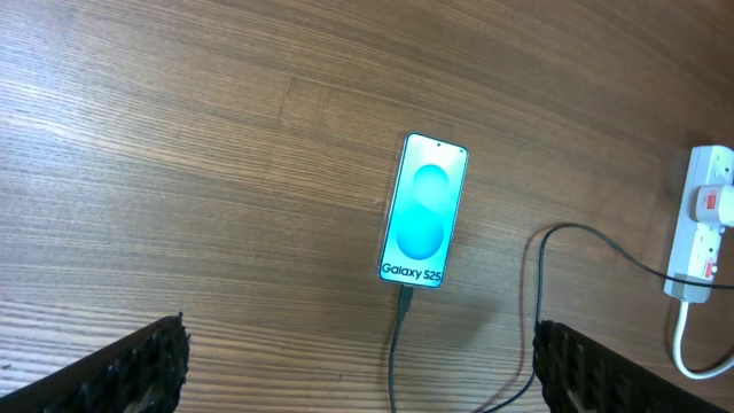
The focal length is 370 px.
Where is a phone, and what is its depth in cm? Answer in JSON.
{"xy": [431, 171], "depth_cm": 36.9}
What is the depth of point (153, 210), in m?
0.301
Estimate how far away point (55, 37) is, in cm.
27.7
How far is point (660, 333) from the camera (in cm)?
49.4
